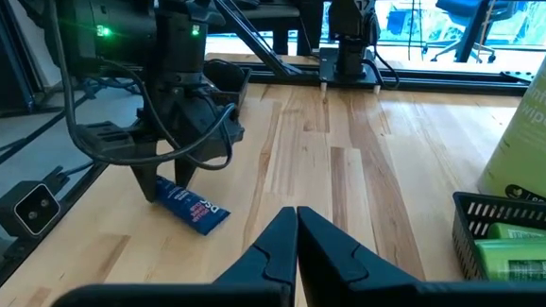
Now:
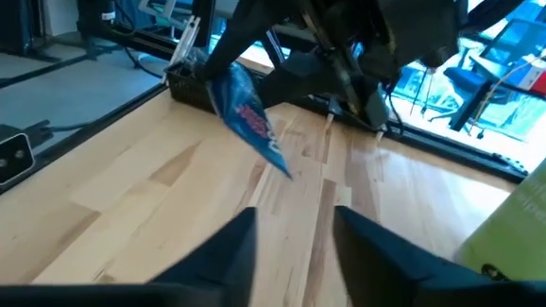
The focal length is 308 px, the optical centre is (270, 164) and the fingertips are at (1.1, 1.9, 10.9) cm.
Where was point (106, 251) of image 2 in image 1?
[144, 267]
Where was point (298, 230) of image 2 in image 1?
[315, 202]
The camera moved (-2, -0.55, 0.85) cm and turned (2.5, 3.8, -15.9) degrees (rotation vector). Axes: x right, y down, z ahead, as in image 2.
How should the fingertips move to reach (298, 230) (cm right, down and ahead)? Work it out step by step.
Match in image 1: (315, 202)
Lens distortion: small
Without the rotation = (315, 202) rotated by (-2.5, -3.8, 15.9) degrees = (281, 223)
Parallax in x = 281 − 298 = -17 px
Pixels from centre = 281 − 270 = 11 px
Depth = (focal length × move right − pixels from centre × move ahead) ÷ parallax = (308 × (-2) − 11 × 0.85) ÷ (-17) = (-616 − 9.35) ÷ (-17) = -625.35 ÷ (-17) = 36.8 cm
Right of the camera = (x − centre x) × depth ÷ focal length = (298 − 270) × 36.8 ÷ 308 = 3.3 cm
Down from the camera = (y − centre y) × depth ÷ focal length = (230 − 164) × 36.8 ÷ 308 = 7.9 cm
From the fingertips = (right, down, depth) − fingertips = (3.3, 7.9, 36.8) − (1.1, 1.9, 10.9) = (2.2, 6.0, 25.9) cm
Between the fingers? no
